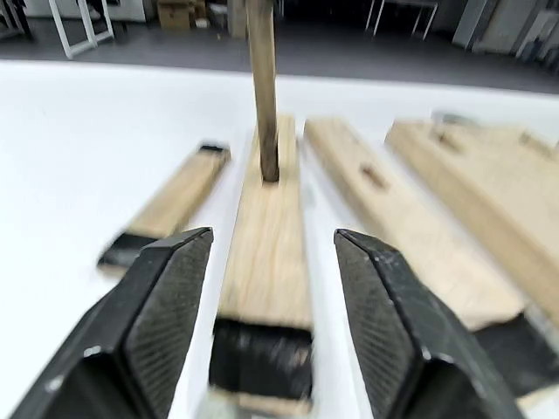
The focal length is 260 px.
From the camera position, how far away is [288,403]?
0.08 meters

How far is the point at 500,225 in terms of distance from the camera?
6.26 inches

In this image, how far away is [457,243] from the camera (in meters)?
0.14

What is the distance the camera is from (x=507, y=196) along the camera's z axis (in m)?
0.17

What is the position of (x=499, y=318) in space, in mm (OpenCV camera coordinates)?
(89, 39, 107)

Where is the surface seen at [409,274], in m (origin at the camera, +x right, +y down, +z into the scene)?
(0.032, 0.013, 0.065)

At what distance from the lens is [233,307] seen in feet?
0.33

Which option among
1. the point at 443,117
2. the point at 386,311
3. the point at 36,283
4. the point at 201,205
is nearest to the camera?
the point at 386,311

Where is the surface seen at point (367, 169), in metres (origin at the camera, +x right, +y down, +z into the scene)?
(0.062, -0.038, 0.188)

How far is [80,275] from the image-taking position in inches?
5.19

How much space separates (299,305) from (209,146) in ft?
0.54

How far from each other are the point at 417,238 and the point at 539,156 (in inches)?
7.33

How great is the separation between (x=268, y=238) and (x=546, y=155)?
26.6 cm

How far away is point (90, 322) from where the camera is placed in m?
0.05

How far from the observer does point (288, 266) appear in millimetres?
116

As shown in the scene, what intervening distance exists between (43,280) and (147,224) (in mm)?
53

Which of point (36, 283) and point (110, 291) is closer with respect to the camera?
point (110, 291)

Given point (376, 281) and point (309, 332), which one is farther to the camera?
point (309, 332)

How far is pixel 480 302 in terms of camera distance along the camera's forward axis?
0.11 m

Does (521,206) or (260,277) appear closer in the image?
(260,277)

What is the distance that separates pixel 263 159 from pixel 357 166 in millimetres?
76

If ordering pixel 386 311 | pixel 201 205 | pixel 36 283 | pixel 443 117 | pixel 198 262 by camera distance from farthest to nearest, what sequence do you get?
1. pixel 443 117
2. pixel 201 205
3. pixel 36 283
4. pixel 198 262
5. pixel 386 311

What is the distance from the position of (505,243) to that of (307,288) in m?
0.13
